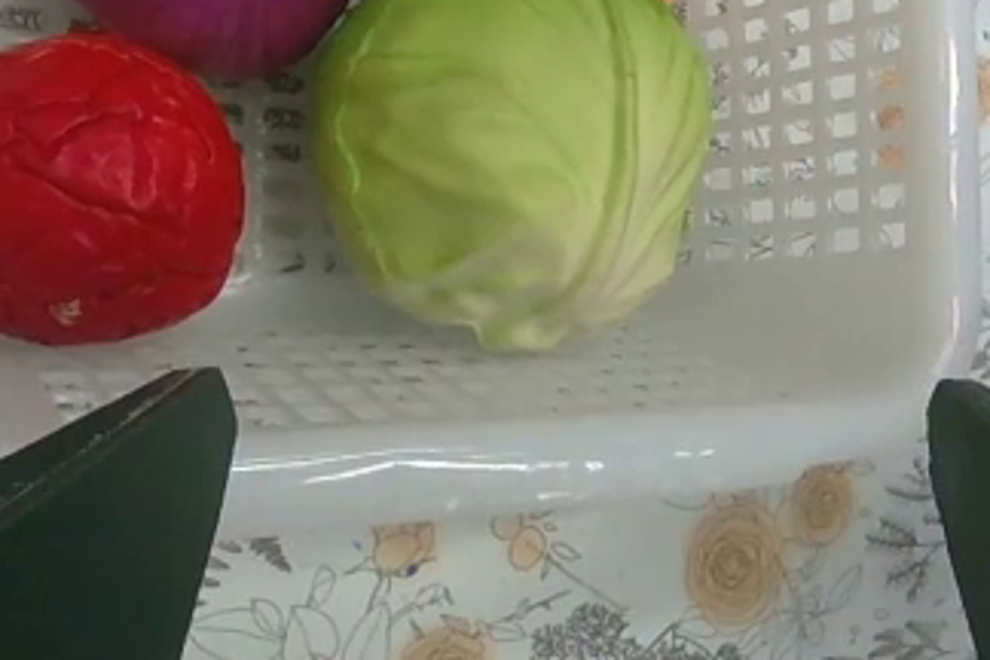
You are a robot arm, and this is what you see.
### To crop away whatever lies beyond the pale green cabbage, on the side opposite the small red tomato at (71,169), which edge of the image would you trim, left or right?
right

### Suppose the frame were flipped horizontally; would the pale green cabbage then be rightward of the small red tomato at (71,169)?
no

